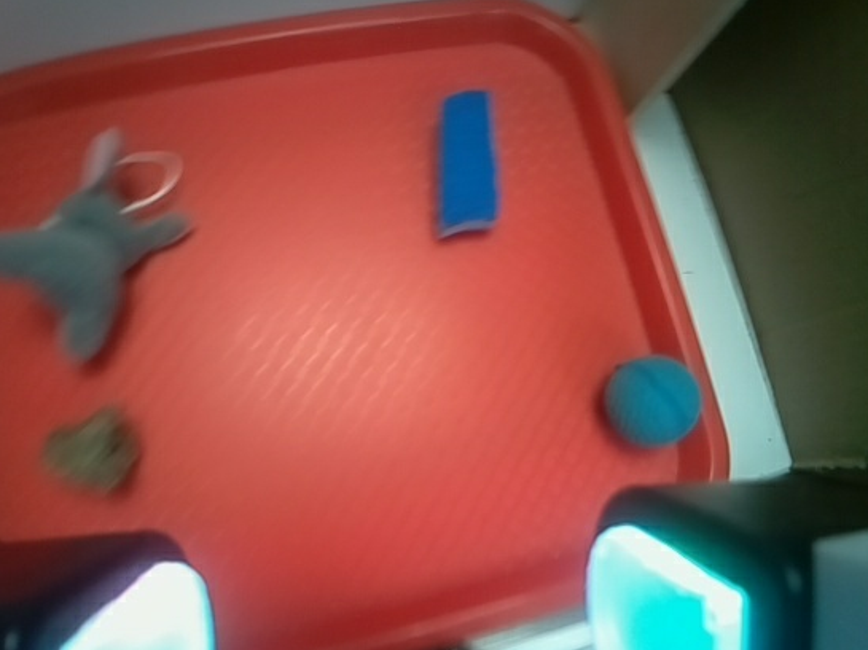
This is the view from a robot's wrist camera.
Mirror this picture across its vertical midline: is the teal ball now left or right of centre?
Left
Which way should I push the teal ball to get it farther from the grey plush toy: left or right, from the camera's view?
Right
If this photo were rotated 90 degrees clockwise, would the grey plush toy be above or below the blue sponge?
Above
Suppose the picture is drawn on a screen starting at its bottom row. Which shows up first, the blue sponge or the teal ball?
The teal ball
